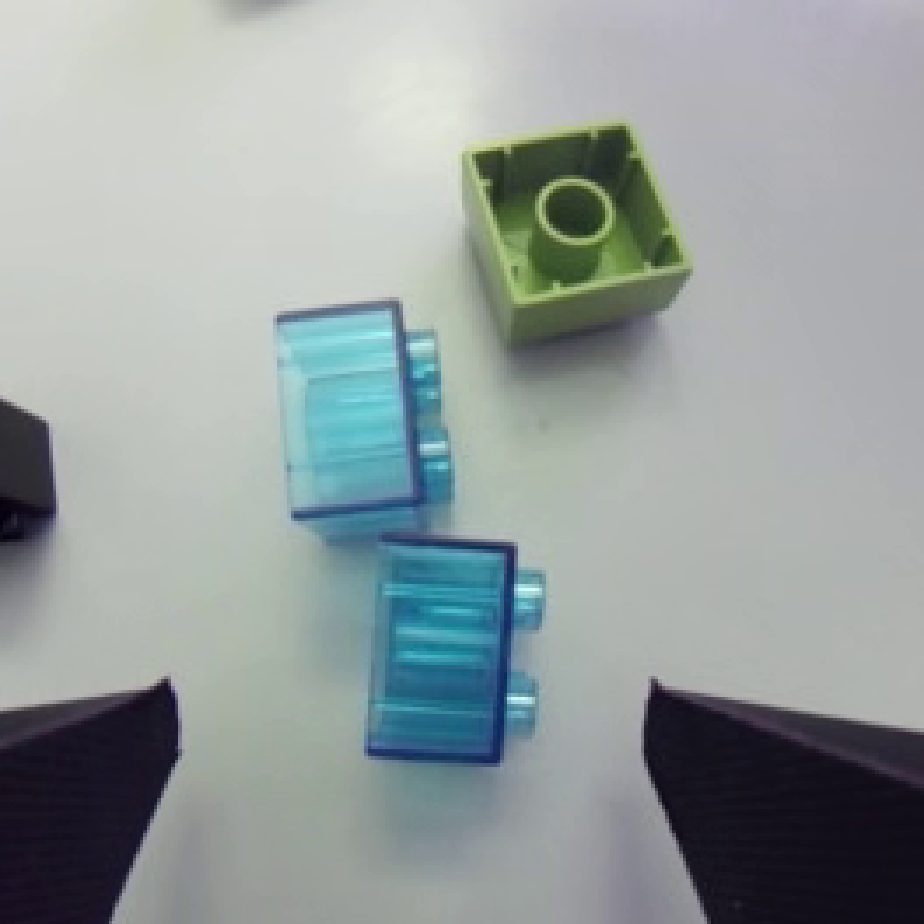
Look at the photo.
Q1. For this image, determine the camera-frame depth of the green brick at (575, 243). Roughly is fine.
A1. 12 cm

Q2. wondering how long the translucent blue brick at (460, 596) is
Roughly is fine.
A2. 3 cm

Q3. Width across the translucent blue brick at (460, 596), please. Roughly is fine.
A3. 2 cm

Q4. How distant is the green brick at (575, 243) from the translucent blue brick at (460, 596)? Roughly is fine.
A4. 6 cm

